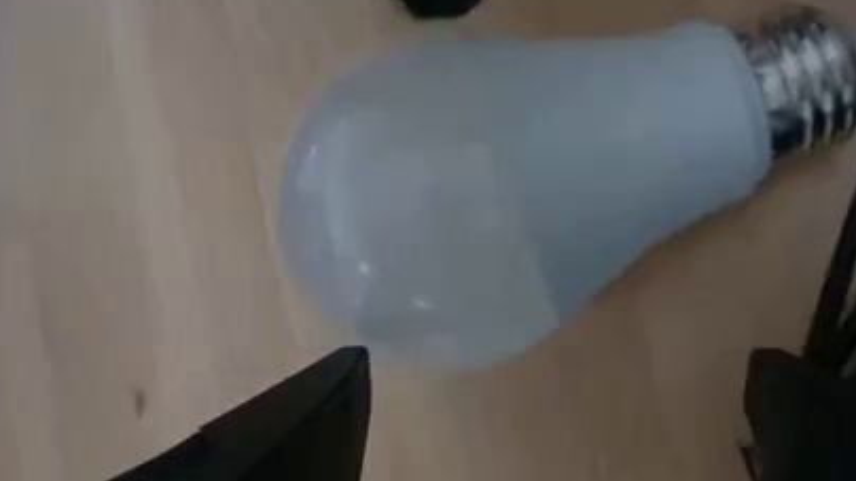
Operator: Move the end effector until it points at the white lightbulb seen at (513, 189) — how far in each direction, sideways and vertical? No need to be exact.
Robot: 0.01 metres left, then 0.02 metres up.
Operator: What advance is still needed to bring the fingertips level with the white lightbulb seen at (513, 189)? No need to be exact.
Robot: 0.03 metres.
